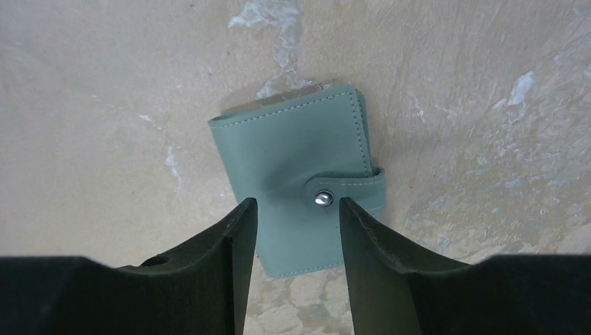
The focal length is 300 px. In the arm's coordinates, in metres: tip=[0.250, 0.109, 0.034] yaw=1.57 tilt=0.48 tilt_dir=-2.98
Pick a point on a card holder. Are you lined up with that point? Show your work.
Card holder: at (295, 157)
Spot straight below the gripper: (300, 190)
Offset right in the image ≈ -0.002 m
Offset up in the image ≈ 0.019 m
Image right, in the arm's axes = (cos(yaw), sin(yaw)) = (cos(1.57), sin(1.57)) = (0.001, 1.000)
Image up, in the arm's axes = (-sin(yaw), cos(yaw)) = (-1.000, 0.001)
Move = offset right × image right + offset up × image up = -0.002 × (0.001, 1.000) + 0.019 × (-1.000, 0.001) = (-0.019, -0.002) m
Target = tip + move = (0.250, 0.109) + (-0.019, -0.002) = (0.231, 0.107) m
Distance to move = √((-0.019)² + (-0.002)²) = 0.019 m
Lined up (within 0.02 m)? 0.019 < 0.02, so yes
